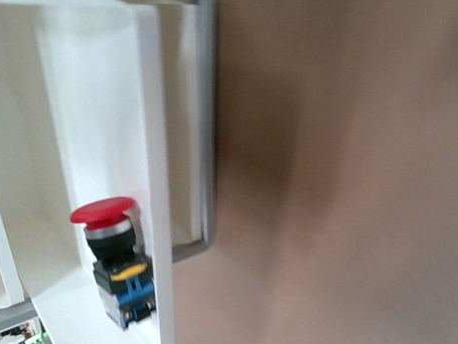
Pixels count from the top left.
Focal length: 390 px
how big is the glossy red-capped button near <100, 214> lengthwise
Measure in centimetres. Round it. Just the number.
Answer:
5
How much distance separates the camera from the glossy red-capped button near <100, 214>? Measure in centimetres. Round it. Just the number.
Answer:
28
